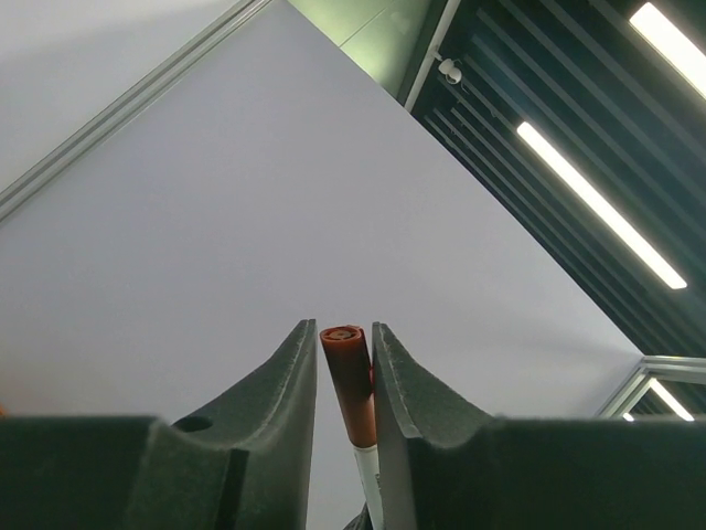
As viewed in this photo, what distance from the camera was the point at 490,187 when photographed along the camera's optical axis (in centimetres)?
310.0

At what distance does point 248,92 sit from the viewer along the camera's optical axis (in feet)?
3.03

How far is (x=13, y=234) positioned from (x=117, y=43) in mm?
386

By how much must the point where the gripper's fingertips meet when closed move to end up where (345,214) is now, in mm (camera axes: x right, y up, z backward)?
(-11, 115, -752)

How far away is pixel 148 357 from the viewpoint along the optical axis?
833 millimetres

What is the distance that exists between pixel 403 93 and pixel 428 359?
231.2cm

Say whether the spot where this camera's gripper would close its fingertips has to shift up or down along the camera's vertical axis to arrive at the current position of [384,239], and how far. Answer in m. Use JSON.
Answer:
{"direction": "up", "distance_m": 0.069}

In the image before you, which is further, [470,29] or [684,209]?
[470,29]

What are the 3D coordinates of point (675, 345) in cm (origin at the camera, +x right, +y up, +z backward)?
(192.7, -47.8, -279.7)

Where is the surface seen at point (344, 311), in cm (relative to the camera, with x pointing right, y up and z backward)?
(-1.5, -8.6, -87.4)

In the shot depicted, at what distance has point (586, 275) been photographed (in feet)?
9.88

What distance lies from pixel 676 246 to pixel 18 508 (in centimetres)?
280.0

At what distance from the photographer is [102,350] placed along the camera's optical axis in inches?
32.58

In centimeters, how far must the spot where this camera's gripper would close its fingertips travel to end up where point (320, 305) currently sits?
72.8

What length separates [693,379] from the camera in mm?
790

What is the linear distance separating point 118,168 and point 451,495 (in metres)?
0.97

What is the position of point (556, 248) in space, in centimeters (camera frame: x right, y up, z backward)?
(130.6, 10.2, -303.3)

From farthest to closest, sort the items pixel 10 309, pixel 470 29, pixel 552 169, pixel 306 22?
pixel 552 169 → pixel 470 29 → pixel 306 22 → pixel 10 309

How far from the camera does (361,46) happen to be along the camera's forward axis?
207.5 cm

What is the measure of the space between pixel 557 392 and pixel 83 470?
97.2 centimetres

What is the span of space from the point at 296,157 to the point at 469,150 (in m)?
2.40

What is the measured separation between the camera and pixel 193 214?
881 millimetres

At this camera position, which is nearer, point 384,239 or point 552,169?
point 384,239

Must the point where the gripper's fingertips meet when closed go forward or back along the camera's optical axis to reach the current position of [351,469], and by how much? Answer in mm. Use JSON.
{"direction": "forward", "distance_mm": 678}

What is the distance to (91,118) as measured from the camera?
857mm

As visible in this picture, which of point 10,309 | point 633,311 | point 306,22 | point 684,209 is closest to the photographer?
point 10,309
